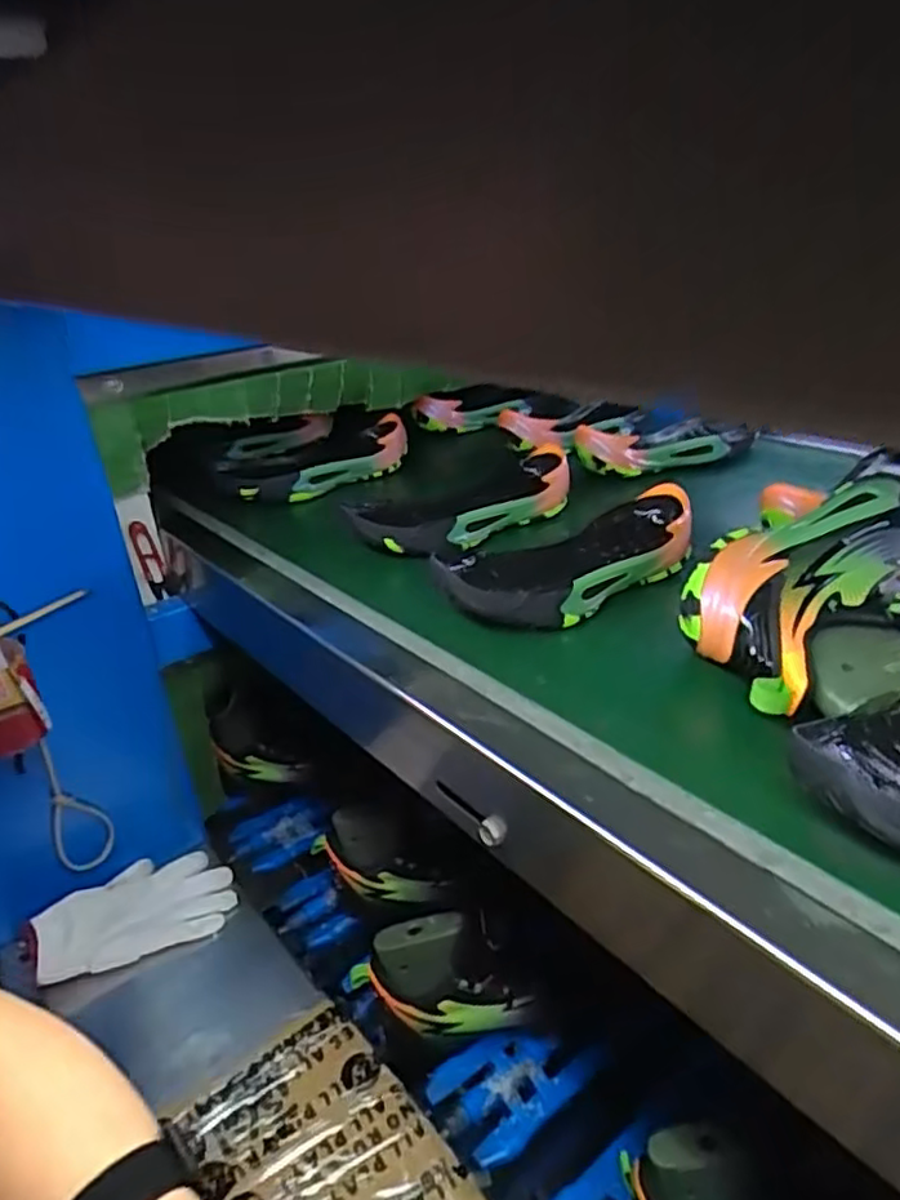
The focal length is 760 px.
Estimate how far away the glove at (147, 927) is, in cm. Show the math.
Endpoints: (35, 948), (233, 878)
True span ≈ 22.1 cm
Span in the image = √((233 - 35)² + (948 - 878)²) = 210 px
Depth = focal length · true span / span in the image = 760 · 22.1 / 210 = 80.0 cm
